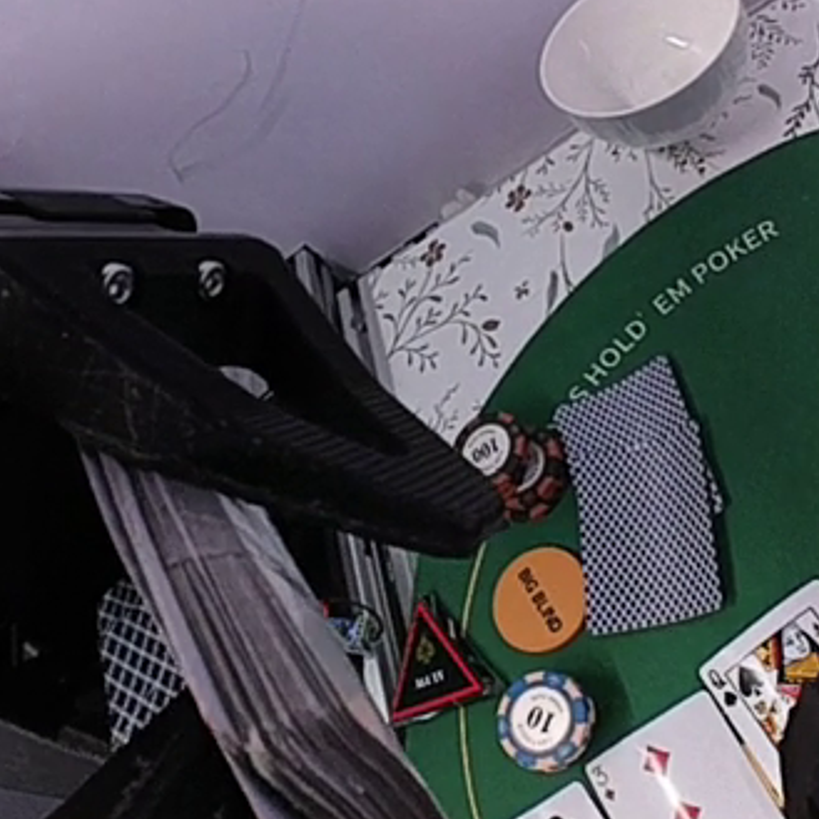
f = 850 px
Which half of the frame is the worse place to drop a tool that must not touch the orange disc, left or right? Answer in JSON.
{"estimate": "right"}
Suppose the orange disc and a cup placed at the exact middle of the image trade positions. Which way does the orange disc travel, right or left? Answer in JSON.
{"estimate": "left"}
